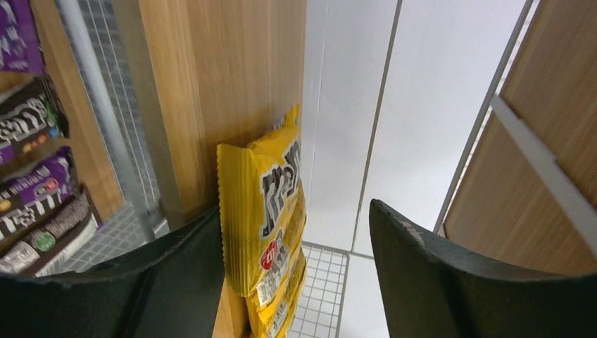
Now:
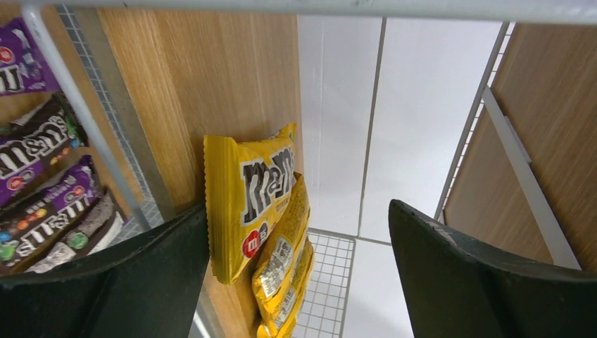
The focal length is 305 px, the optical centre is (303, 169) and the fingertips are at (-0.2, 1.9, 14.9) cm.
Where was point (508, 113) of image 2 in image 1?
[523, 117]
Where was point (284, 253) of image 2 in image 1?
[281, 257]
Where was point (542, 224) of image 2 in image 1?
[577, 220]
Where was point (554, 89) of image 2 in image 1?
[581, 82]
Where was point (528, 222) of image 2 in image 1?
[556, 222]
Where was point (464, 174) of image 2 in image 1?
[469, 184]
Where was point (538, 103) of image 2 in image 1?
[561, 99]
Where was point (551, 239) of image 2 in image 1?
[592, 235]
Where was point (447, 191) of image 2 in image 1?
[448, 205]
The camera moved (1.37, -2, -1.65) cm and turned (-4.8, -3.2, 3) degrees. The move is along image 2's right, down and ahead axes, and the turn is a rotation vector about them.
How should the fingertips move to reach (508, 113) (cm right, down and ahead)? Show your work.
In image 1: (523, 117)
Lens distortion: small
Without the rotation = (523, 117) rotated by (4.8, 3.2, -3) degrees = (551, 75)
Shift in x = 551 − 508 = 43 px
Pixels from centre = 551 − 303 = 248 px
Depth = (focal length × move right − pixels from centre × move ahead) / shift = (305 × 1.37 − 248 × (-1.65)) / 43 = (417.85 − (-409.2)) / 43 = 827.05 / 43 = 19.2 cm
Right of the camera ≈ 13.1 cm
Down from the camera ≈ -3.6 cm
Offset = (right, down, depth) − fingertips = (13.1, -3.6, 19.2) − (-0.2, 1.9, 14.9) = (13.3, -5.5, 4.3) cm
Between the fingers? no
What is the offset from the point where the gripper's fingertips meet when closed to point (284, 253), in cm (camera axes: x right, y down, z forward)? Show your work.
In image 1: (281, 257)
Lens distortion: small
Without the rotation = (281, 257) rotated by (4.8, 3.2, -3) degrees = (302, 230)
Shift in y = 230 − 253 = -23 px
Pixels from centre = 230 − 169 = 61 px
Depth = (focal length × move down − pixels from centre × move ahead) / shift = (305 × (-2) − 61 × (-1.65)) / (-23) = (-610 − (-100.65)) / (-23) = -509.35 / (-23) = 22.1 cm
Right of the camera = (x − centre x) × depth / focal length = (284 − 303) × 22.1 / 305 = -1.4 cm
Down from the camera = (y − centre y) × depth / focal length = (253 − 169) × 22.1 / 305 = 6.1 cm
Offset = (right, down, depth) − fingertips = (-1.4, 6.1, 22.1) − (-0.2, 1.9, 14.9) = (-1.2, 4.2, 7.2) cm
Between the fingers? no
